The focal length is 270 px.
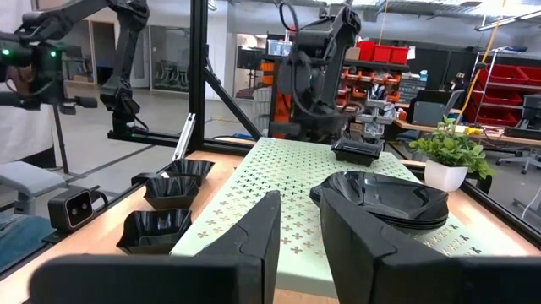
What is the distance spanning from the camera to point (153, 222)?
394 mm

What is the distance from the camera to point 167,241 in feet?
1.21

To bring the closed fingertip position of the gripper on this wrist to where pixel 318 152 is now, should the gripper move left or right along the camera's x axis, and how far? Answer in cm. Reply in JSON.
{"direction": "right", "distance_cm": 6.1}

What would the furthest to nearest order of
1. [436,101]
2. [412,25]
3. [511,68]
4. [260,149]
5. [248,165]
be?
[412,25] > [511,68] > [436,101] > [260,149] > [248,165]

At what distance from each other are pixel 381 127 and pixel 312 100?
1984mm

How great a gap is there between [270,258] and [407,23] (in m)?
5.23

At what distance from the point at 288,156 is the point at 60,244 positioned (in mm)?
327

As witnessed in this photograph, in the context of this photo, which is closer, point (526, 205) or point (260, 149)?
point (260, 149)

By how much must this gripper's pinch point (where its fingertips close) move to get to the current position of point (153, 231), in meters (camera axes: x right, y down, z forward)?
(-0.182, 0.095, 0.282)

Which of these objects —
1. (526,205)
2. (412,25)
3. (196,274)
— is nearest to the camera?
(196,274)

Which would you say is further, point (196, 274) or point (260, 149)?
point (260, 149)

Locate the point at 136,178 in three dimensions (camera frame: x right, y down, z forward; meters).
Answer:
(-0.293, 0.055, 0.584)

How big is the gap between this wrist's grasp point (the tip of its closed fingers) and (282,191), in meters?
0.16

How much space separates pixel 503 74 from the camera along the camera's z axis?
11.678 ft

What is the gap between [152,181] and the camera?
51.4cm

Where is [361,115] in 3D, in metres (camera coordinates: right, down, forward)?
(0.753, -0.318, 2.306)

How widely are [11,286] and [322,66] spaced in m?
0.54

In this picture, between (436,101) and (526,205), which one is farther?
(526,205)

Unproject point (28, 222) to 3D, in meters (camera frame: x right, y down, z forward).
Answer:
(-0.377, 0.108, 0.416)

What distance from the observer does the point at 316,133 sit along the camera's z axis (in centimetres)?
56.0

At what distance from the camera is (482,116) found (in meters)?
3.67

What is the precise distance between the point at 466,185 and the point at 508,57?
4.26m

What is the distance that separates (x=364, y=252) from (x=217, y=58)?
5.21 meters

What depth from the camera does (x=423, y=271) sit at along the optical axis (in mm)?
44

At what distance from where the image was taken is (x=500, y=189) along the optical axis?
3.00 m

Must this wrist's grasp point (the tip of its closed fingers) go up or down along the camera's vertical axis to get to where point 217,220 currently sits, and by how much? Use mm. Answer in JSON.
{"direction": "down", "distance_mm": 32}

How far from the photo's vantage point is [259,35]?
474.5cm
